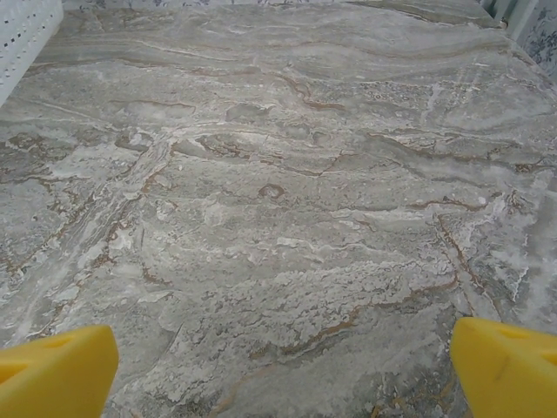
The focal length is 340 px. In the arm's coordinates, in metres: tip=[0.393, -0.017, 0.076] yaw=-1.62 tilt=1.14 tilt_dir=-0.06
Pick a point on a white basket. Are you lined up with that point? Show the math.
White basket: pixel (30, 22)
Going straight down, the gripper lands at: (283, 388)
Offset right in the picture ≈ -0.194 m
Offset up in the picture ≈ 0.252 m
Picture right, in the arm's axes = (cos(yaw), sin(yaw)) = (cos(-1.62), sin(-1.62)) = (-0.049, -0.999)
Picture up, in the arm's axes = (-sin(yaw), cos(yaw)) = (0.999, -0.049)
Move = offset right × picture right + offset up × picture up = -0.194 × (-0.049, -0.999) + 0.252 × (0.999, -0.049) = (0.261, 0.181) m
Target = tip + move = (0.393, -0.017) + (0.261, 0.181) = (0.654, 0.164) m
Distance to move = √(0.261² + 0.181²) = 0.318 m
Lined up (within 0.02 m)? 0.318 ≥ 0.02, so no
